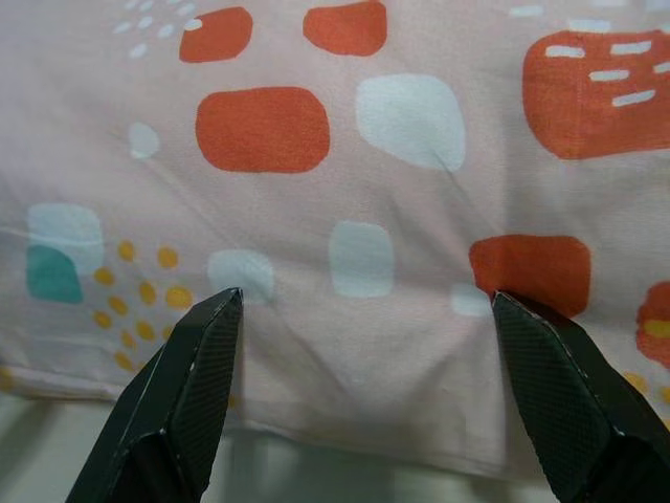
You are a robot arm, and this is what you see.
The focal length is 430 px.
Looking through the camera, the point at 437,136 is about 10 centimetres away.
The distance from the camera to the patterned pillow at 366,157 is 10 centimetres.
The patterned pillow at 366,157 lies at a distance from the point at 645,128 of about 6 centimetres.
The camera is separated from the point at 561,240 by 10 centimetres.
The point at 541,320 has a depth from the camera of 9 centimetres.
